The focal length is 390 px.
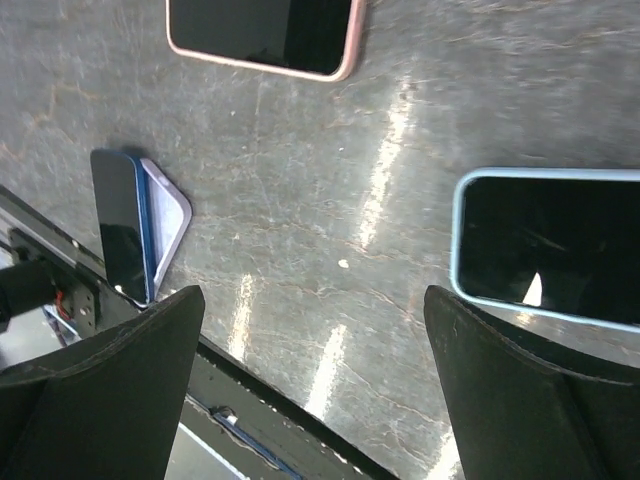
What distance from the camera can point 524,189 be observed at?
19.1cm

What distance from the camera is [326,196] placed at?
26.5cm

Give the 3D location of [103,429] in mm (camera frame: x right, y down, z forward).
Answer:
(-44, 39, 80)

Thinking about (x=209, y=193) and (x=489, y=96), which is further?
(x=209, y=193)

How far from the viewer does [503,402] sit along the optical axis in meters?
0.087

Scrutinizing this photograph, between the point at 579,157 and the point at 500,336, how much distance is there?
0.450 ft

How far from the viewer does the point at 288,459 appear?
0.369 meters

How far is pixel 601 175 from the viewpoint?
17.3cm

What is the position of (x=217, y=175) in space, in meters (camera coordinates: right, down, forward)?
(-0.080, -0.052, 0.313)

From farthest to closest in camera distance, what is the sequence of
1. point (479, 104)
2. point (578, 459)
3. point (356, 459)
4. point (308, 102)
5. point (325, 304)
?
point (356, 459) → point (325, 304) → point (308, 102) → point (479, 104) → point (578, 459)

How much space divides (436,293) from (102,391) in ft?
0.334

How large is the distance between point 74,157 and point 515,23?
1.396ft

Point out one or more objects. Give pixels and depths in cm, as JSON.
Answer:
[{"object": "phone", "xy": [120, 225], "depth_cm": 37.1}]

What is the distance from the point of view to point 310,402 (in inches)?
13.10

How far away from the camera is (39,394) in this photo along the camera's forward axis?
0.062 m

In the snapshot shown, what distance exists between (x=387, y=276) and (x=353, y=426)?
0.139 metres

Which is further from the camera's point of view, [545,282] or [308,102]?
[308,102]

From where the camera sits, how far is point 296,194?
0.278 m
